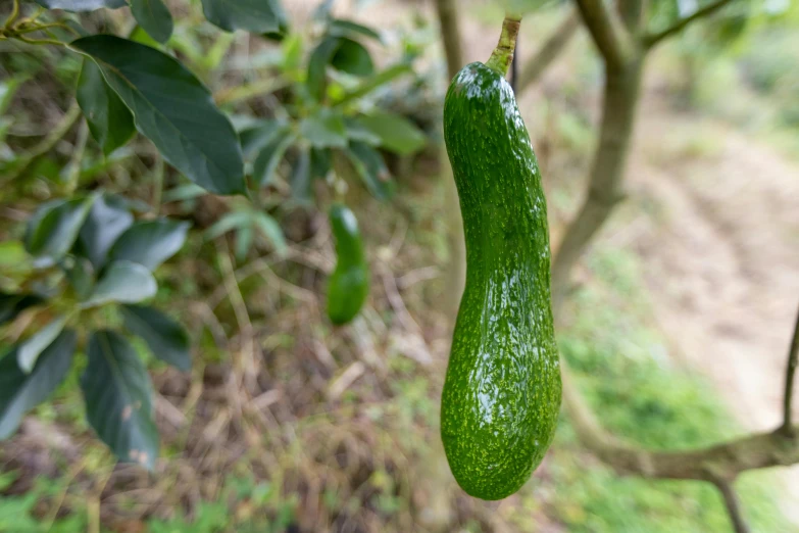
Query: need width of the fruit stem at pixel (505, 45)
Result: 1.0 cm
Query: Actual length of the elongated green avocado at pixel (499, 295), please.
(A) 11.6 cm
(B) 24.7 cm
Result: B
